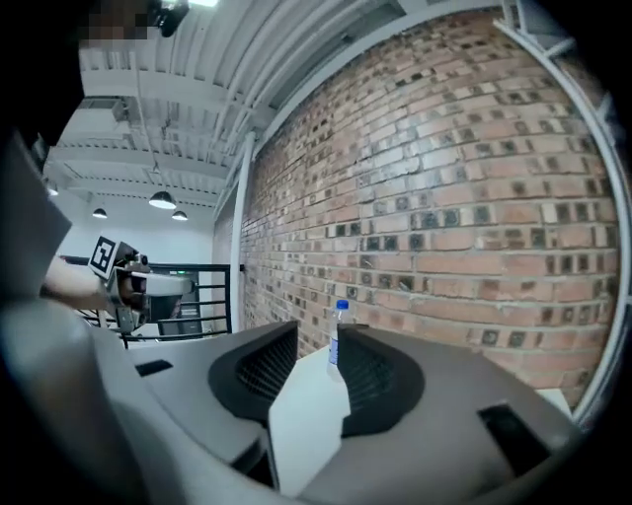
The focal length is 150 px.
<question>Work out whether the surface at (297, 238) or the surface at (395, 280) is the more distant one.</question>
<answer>The surface at (297, 238).</answer>
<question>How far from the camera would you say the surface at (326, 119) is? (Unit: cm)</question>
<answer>Approx. 70.1 centimeters.</answer>
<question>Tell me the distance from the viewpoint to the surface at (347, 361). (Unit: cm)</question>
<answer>Approx. 9.2 centimeters.</answer>
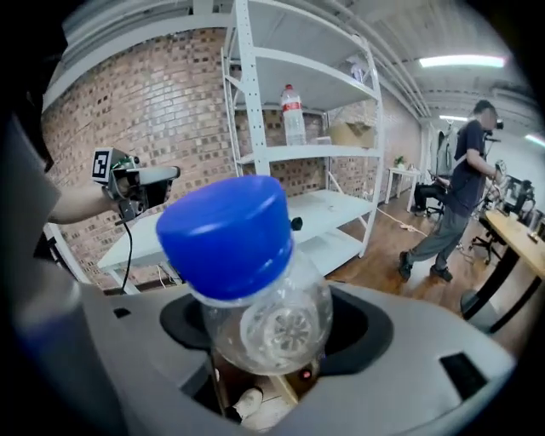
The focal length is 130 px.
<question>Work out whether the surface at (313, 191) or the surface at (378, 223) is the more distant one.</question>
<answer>The surface at (378, 223).</answer>
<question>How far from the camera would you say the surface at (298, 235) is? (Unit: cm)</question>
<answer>Approx. 66.6 centimeters.</answer>
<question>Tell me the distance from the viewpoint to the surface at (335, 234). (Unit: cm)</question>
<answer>Approx. 129.3 centimeters.</answer>
